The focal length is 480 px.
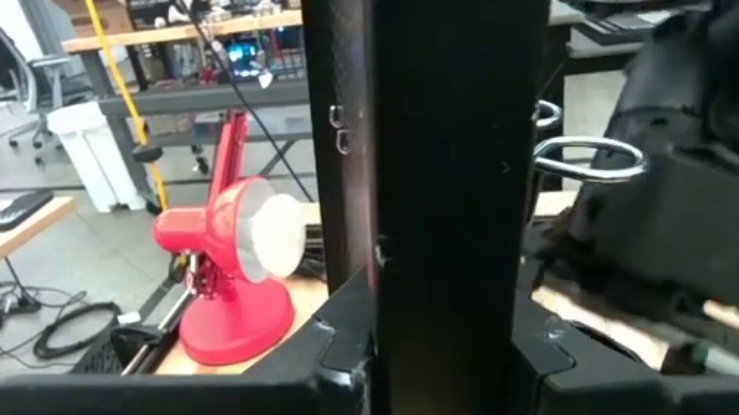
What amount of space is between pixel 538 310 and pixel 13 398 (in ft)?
0.219

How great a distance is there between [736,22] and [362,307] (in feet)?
0.635

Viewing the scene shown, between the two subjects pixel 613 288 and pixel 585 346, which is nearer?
pixel 585 346

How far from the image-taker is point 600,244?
18.0 centimetres

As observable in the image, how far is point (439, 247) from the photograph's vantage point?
0.203 feet

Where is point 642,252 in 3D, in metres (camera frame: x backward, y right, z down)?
(-0.172, 0.102, 0.017)

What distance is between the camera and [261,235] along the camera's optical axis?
20.75 inches

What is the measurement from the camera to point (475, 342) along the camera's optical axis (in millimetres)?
68

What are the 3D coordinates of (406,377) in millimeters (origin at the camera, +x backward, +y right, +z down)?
(-69, 6, 25)

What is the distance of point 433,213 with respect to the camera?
0.060 m

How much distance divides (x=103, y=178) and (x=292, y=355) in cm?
301.2

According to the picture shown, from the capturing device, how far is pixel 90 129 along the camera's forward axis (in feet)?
8.300

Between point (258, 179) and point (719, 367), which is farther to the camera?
point (258, 179)

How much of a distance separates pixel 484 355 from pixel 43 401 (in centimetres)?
5.3

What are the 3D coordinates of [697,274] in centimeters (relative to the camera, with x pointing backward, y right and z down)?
(-16.5, 11.7, 2.4)

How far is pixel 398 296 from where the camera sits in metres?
0.064

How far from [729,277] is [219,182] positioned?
588mm

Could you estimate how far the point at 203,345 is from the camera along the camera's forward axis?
56.8cm

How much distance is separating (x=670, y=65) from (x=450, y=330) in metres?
0.185

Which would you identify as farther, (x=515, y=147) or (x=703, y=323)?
(x=703, y=323)

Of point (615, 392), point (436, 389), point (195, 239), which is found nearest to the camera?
point (615, 392)

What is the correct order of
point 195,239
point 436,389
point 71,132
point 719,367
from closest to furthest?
point 436,389, point 719,367, point 195,239, point 71,132

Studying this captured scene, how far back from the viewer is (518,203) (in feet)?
0.196
